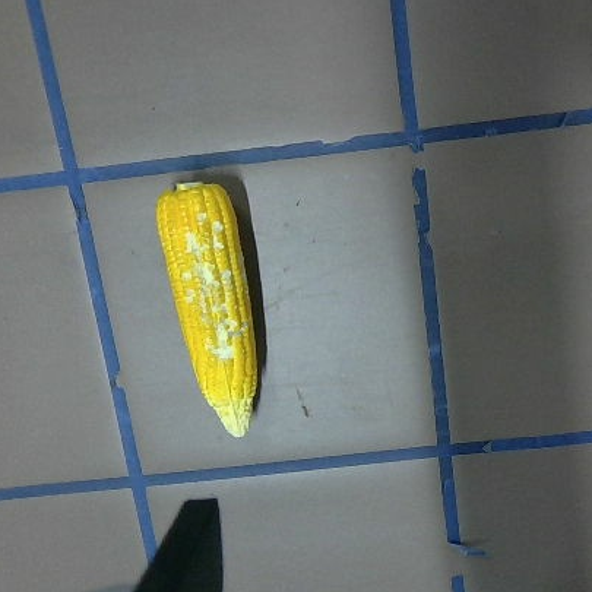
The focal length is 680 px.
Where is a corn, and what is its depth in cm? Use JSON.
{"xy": [198, 230], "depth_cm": 43.1}
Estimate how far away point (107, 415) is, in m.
0.513
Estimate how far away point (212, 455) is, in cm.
52.1
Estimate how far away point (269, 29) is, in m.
0.447
